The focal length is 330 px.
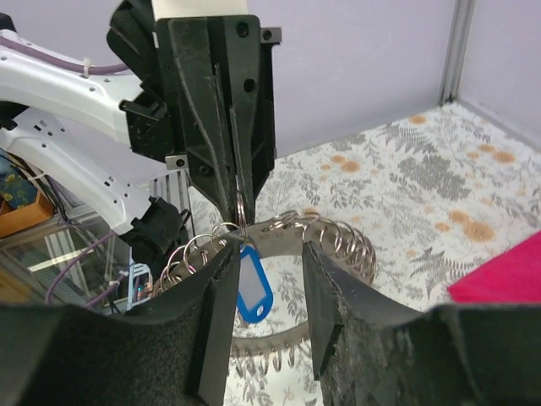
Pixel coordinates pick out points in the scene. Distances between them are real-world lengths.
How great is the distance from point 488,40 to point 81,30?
827 millimetres

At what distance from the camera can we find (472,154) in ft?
2.244

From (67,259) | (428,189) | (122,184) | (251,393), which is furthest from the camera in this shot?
(67,259)

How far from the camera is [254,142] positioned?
0.221m

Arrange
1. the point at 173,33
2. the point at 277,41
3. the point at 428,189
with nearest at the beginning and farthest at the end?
the point at 173,33 < the point at 277,41 < the point at 428,189

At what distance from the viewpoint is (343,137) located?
2.692 ft

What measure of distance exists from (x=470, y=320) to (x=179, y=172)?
32.86 inches

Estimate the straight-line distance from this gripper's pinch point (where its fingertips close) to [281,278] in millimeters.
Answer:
413

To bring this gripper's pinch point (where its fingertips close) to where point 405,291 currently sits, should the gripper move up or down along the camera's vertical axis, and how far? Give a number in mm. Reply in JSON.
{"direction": "down", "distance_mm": 108}

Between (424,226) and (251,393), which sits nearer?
(251,393)

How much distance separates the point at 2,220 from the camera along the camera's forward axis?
2.398 ft

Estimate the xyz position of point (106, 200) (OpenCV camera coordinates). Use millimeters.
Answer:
(-230, -8, 455)

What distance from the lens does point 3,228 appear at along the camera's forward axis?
74.1 cm

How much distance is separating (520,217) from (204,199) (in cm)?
59.9

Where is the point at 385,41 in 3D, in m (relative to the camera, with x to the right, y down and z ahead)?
(0.258, -0.378, 0.752)

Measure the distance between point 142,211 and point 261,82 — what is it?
34.2 centimetres

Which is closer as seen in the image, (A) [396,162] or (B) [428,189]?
(B) [428,189]

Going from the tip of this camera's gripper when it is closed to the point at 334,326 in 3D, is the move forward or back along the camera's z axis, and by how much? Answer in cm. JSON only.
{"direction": "back", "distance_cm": 7.8}

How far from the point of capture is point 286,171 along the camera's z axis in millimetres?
751

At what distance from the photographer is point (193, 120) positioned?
0.208 metres

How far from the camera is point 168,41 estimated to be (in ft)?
0.634

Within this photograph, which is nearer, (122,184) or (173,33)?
(173,33)

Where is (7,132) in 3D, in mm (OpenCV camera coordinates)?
(-313, -88, 385)

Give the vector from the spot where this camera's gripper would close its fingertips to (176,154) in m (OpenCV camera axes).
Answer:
(-0.069, -0.056, 0.087)

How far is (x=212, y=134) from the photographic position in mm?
181

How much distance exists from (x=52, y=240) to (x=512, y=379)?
2.873 feet

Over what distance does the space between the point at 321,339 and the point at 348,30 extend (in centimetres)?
76.7
